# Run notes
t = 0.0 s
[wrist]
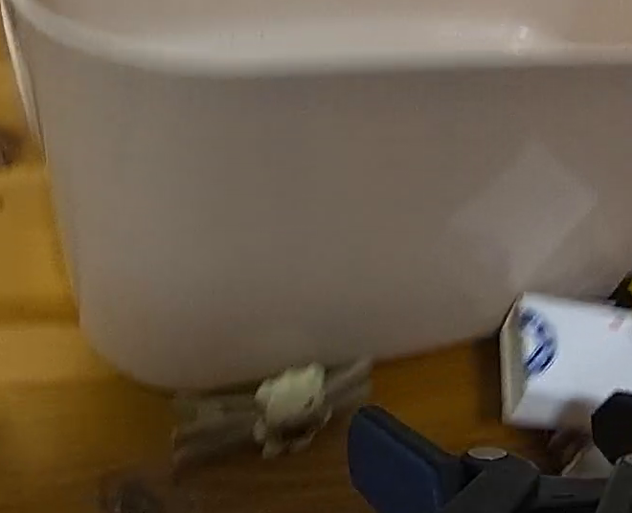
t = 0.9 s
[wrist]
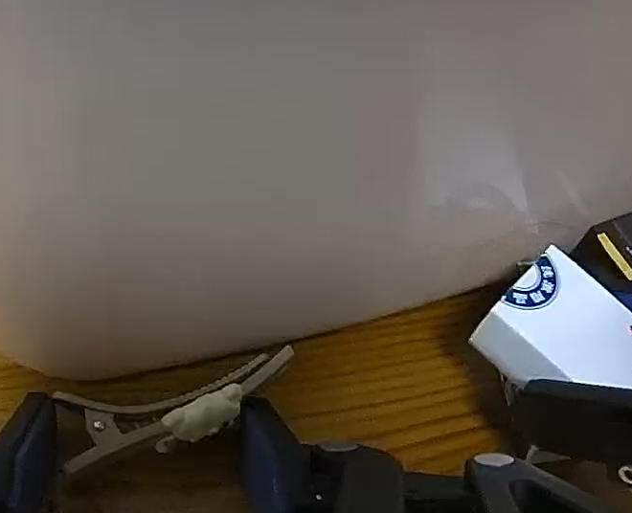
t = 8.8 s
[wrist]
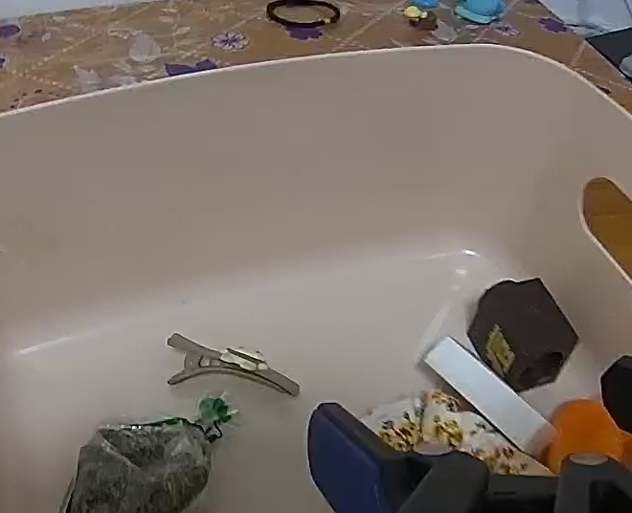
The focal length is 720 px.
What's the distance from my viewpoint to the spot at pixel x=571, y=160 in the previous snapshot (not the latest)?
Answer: 0.162 m
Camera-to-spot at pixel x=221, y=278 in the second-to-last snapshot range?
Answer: 0.140 m
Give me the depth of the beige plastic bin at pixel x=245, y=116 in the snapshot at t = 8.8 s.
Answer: 0.281 m
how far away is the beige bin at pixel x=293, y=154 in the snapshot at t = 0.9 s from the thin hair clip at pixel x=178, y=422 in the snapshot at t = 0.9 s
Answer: 0.062 m
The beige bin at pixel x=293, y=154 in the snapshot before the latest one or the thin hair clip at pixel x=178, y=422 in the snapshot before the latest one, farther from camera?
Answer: the thin hair clip
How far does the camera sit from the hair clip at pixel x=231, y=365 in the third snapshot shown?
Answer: 0.302 m
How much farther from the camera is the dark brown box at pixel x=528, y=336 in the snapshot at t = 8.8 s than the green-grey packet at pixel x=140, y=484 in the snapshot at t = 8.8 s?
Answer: 0.072 m
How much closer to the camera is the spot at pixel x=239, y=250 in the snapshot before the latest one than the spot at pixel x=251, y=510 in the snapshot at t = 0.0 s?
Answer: 0.045 m
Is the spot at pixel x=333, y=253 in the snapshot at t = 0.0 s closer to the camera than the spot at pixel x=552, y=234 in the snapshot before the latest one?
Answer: yes
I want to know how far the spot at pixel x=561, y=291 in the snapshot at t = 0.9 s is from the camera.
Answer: 0.170 m
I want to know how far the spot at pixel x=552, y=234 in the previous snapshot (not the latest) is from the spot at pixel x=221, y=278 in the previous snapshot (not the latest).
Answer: 0.101 m
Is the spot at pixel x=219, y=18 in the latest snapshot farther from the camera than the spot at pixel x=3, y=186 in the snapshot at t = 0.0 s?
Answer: yes
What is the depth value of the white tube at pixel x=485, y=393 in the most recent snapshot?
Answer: 0.281 m
